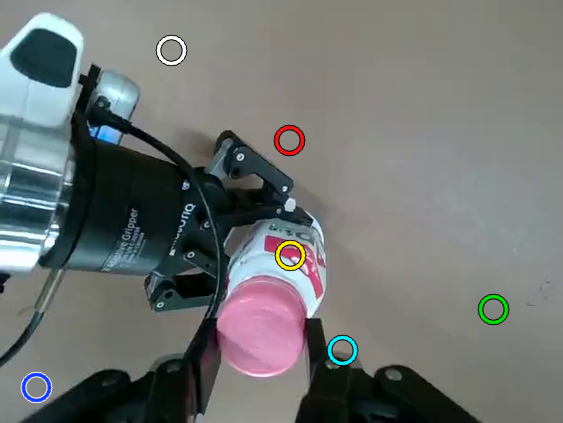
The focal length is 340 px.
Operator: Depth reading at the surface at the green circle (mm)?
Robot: 340 mm
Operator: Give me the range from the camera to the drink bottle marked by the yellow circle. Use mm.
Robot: 190 mm
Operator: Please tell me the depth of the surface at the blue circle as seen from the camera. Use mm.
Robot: 374 mm
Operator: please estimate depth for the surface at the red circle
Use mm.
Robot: 329 mm
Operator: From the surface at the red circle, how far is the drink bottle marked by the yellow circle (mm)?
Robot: 168 mm
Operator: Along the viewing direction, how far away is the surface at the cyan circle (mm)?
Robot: 352 mm
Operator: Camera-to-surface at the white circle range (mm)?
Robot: 325 mm
